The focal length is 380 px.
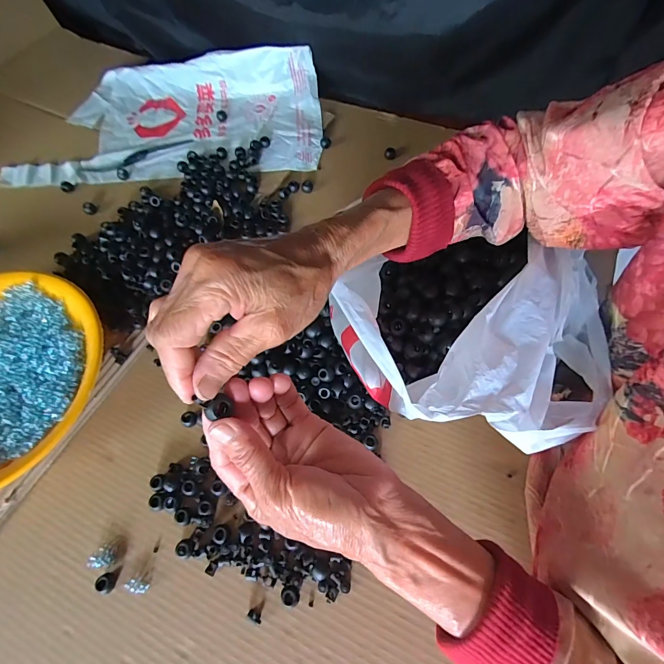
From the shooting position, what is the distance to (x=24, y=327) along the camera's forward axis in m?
0.40

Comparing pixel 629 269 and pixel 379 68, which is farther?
pixel 379 68

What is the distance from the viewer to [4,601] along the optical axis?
0.994 feet

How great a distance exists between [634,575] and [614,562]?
15 mm

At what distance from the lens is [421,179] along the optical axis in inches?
10.12

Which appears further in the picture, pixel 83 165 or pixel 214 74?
pixel 214 74

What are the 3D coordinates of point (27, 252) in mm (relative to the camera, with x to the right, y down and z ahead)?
(-402, -104, 487)

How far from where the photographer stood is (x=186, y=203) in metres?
0.50

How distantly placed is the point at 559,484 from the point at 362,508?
19.2 centimetres

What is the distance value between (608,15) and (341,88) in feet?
1.12

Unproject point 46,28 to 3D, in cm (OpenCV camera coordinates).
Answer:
(-54.1, -57.1, 71.4)

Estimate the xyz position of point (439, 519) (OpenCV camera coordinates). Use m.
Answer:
(0.065, 0.114, 0.226)

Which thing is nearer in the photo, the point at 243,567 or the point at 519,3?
the point at 243,567

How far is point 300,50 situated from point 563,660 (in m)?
0.73

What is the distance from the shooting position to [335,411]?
37.1cm

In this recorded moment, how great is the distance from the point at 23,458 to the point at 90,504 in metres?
0.07

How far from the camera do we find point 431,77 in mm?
542

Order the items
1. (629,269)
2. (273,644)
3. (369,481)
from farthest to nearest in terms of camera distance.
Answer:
(273,644)
(629,269)
(369,481)

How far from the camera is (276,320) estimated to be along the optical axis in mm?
187

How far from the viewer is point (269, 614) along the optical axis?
29.7 cm

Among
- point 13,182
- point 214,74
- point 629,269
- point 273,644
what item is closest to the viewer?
point 629,269

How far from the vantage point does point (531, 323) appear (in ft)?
0.93

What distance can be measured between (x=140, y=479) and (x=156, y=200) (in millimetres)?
342
